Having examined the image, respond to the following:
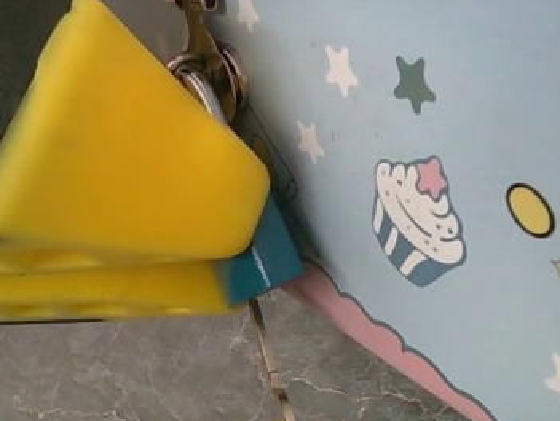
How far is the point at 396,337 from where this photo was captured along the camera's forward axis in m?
0.09

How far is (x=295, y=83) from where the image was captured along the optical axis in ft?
0.30

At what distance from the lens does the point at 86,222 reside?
3.19 inches

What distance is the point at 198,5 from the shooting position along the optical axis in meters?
0.10

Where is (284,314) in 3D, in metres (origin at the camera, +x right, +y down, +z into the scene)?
(0.002, 0.037, 0.222)

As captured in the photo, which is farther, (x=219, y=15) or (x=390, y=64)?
(x=219, y=15)

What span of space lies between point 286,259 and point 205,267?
2.0 centimetres

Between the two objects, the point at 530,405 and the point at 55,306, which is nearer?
the point at 530,405

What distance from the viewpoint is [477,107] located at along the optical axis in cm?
6.4

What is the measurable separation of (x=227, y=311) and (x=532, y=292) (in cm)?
6.2

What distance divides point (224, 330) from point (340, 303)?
139mm

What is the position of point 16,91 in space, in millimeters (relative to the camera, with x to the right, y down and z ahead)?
(-33, -15, 79)

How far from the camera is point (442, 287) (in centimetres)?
7.9

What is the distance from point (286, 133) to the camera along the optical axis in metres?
0.10

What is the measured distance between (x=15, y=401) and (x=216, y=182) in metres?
0.25

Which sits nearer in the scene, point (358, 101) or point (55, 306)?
point (358, 101)

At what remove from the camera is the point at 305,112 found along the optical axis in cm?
9.2

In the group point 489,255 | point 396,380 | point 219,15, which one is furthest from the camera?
point 396,380

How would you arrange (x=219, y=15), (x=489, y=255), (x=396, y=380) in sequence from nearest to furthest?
(x=489, y=255), (x=219, y=15), (x=396, y=380)

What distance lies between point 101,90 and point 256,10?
0.086 feet

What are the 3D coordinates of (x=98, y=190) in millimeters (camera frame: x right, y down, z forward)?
(-24, -3, 82)

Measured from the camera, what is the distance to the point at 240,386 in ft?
0.70
